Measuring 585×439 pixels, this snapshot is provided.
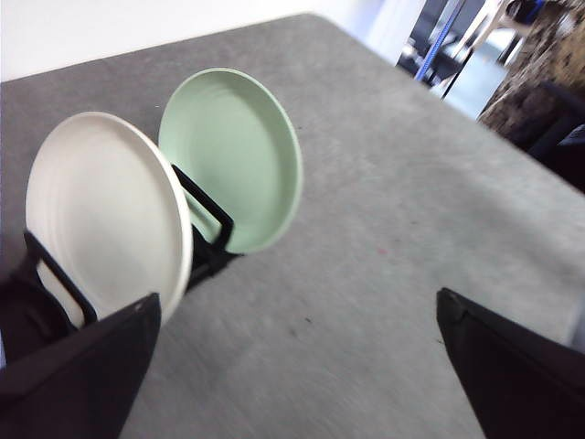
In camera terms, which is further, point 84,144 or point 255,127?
point 255,127

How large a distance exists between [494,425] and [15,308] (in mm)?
447

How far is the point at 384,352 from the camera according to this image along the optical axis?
1.576 ft

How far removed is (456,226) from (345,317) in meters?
0.268

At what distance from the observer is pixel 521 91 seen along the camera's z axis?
57.22 inches

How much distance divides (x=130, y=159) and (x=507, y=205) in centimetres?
61.4

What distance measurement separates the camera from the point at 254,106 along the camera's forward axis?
17.46 inches

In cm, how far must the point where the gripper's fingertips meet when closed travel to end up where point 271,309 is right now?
35.8

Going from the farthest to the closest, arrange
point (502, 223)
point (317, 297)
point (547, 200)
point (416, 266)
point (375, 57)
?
point (375, 57), point (547, 200), point (502, 223), point (416, 266), point (317, 297)

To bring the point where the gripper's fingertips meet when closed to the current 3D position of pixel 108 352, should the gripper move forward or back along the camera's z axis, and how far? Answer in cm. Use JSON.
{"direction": "back", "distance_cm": 3.2}

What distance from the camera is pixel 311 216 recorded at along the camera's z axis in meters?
0.591

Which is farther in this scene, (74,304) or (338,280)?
(338,280)

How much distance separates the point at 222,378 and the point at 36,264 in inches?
8.56

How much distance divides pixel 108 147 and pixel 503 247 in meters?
0.570

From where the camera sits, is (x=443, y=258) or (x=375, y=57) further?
(x=375, y=57)

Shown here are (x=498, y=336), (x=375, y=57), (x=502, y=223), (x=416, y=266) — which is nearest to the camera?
(x=498, y=336)

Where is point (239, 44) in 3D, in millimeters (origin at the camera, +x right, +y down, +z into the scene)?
(-122, -355, 842)

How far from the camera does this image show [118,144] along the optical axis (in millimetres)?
384

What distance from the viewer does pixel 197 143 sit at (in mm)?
497

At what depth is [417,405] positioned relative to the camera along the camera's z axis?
0.450 metres

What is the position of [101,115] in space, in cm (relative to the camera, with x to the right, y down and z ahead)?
(-17.4, -9.2, 36.8)

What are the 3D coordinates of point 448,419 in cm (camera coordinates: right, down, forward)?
(16.0, 21.5, 44.9)

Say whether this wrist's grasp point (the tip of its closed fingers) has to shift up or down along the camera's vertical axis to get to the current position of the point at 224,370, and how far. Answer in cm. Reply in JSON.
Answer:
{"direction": "down", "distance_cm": 12.7}

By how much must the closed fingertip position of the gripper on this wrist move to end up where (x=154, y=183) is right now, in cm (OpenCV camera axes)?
(-13.1, -6.0, 24.3)

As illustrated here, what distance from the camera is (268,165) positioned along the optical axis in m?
0.455

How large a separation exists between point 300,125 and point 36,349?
499 mm

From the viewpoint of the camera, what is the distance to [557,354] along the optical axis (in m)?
0.088
